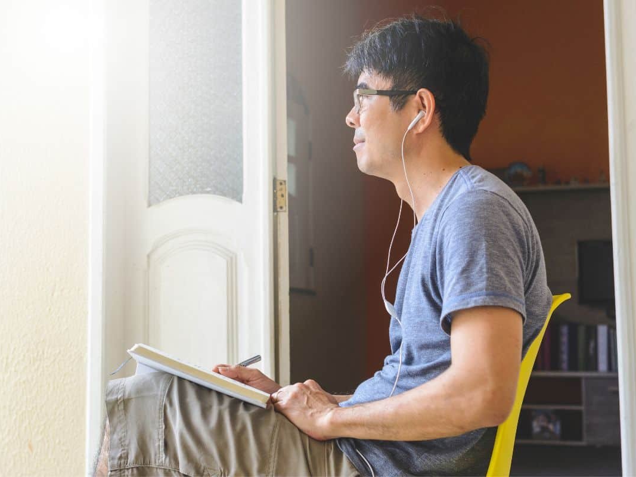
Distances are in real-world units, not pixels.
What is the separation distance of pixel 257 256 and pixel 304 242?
1601 millimetres

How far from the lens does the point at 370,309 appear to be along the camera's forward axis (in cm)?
494

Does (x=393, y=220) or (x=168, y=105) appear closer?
(x=168, y=105)

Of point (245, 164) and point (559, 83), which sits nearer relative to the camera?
point (245, 164)

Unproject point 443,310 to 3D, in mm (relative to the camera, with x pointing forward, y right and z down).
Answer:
(1109, 188, 108)

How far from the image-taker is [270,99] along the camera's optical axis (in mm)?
2465

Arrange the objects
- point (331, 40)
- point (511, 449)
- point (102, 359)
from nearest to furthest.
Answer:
point (511, 449), point (102, 359), point (331, 40)

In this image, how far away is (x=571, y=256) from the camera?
4652 millimetres

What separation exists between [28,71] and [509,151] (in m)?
3.31

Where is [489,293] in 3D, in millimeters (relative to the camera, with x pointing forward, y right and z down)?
(1064, 246, 79)

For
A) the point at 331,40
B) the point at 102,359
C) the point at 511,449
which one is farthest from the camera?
the point at 331,40

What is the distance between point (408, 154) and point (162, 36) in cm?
151

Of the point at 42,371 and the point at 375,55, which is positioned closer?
the point at 375,55

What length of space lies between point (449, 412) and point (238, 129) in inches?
64.4

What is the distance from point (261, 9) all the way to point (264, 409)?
5.27ft

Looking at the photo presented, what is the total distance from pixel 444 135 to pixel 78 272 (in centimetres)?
157

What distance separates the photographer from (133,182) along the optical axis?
2608 mm

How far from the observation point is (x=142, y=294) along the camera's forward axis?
2.55m

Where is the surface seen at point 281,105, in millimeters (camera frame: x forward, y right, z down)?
(2499, -123, -451)

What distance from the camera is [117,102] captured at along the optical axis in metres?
2.58

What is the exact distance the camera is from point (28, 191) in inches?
101

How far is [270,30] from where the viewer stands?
97.7 inches

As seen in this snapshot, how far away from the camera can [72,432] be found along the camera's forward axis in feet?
8.17
